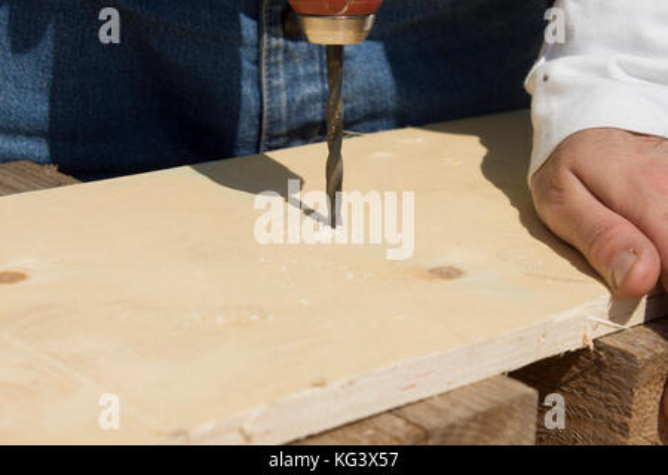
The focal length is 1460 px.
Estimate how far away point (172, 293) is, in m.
0.57
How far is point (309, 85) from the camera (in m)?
0.83
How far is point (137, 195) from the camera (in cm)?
69.0
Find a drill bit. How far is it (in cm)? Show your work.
Location: (334, 131)
Endpoints: (334, 45), (334, 226)
Size in pixels = 226 − 45 = 181 px
Actual size ≈ 7.8 cm
Distance = focal length × actual size / size in pixels = 1460 × 7.8 / 181 = 62.9 cm
